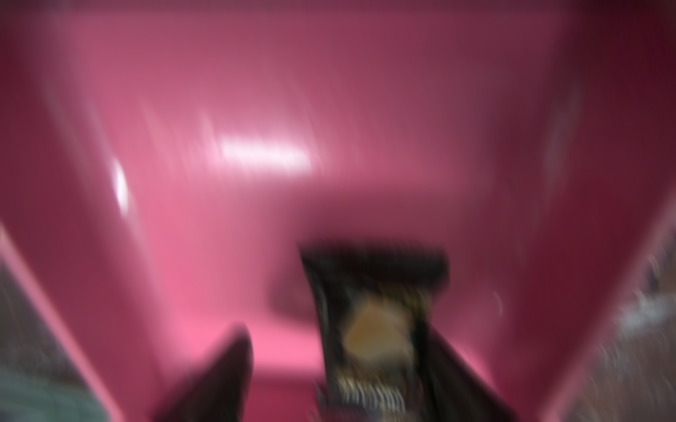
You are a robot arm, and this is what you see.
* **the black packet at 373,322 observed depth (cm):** 8.2
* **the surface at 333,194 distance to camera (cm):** 8.7
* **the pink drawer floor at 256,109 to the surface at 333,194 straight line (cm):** 3.7
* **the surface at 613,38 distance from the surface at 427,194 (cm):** 5.7
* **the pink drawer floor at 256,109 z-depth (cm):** 7.8
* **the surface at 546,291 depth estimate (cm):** 7.9
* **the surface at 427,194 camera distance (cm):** 8.4
